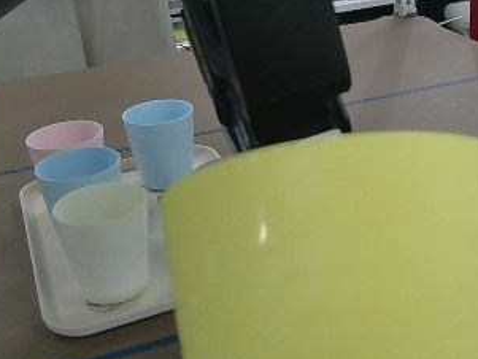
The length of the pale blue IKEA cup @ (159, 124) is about 10 cm.
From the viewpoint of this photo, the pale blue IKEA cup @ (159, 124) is 77 cm away.
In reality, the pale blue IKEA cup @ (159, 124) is 7 cm wide.
